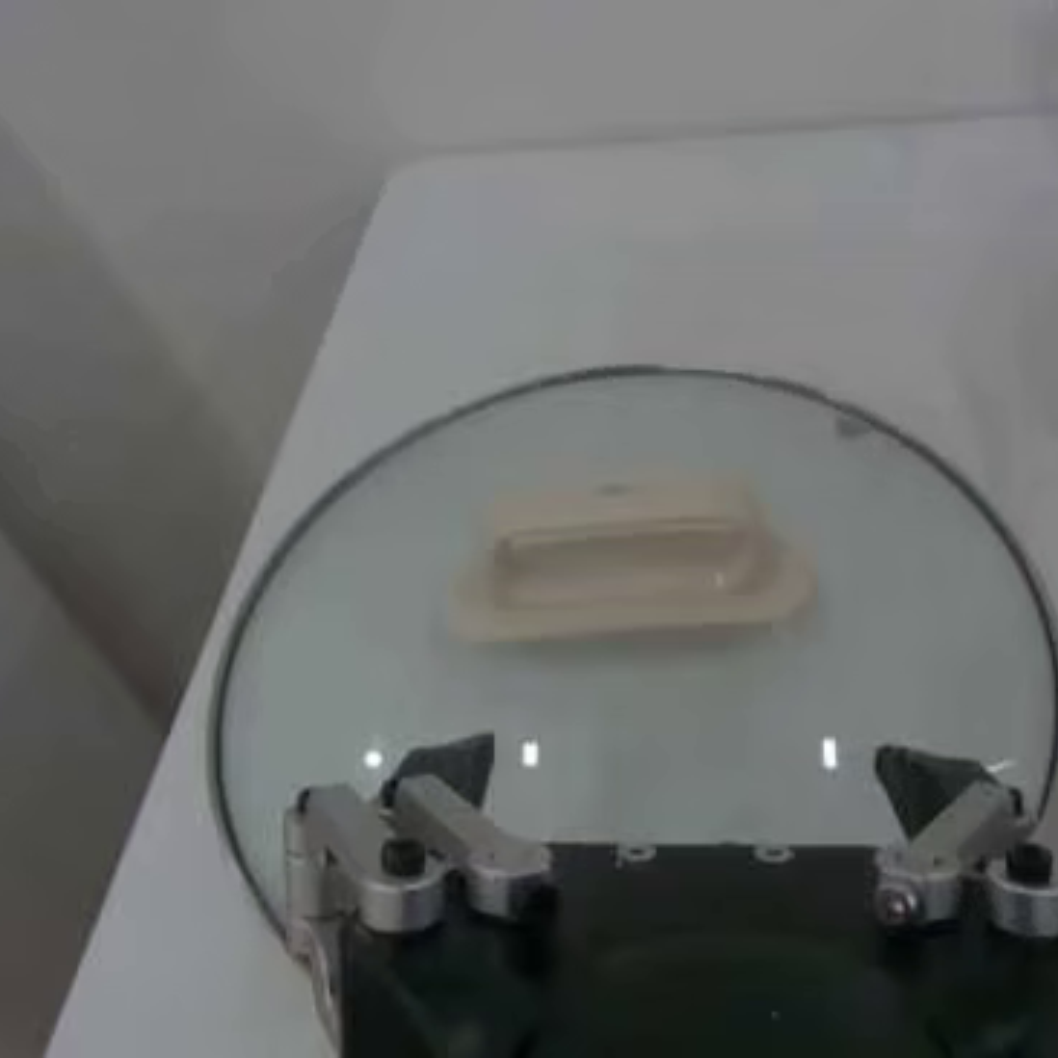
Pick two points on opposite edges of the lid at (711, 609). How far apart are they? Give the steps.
Actual span ~ 28.3 cm
Endpoints: (225, 660), (1033, 576)
Span in the image = sqrt((1033 - 225)**2 + (660 - 576)**2) = 812 px
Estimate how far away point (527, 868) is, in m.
0.148
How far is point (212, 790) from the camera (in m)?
0.294
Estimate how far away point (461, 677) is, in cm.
31.8
